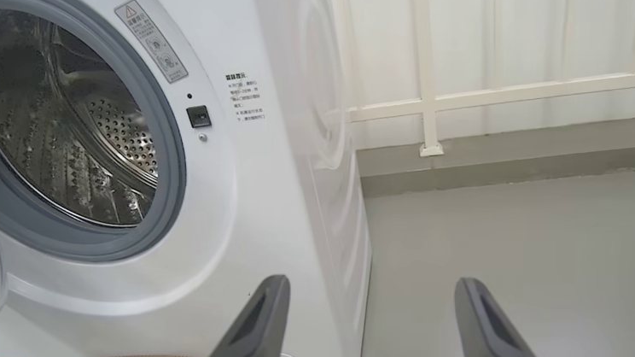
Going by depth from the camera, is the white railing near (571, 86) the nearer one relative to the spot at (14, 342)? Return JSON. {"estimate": false}
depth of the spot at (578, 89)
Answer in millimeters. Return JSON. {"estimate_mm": 1106}
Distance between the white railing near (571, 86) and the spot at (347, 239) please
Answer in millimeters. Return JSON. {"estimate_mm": 853}
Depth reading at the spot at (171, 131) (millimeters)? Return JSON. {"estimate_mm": 466}
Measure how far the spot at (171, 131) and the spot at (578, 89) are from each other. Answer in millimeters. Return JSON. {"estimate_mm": 1089}
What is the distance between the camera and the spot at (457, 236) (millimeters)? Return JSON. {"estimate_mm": 954}
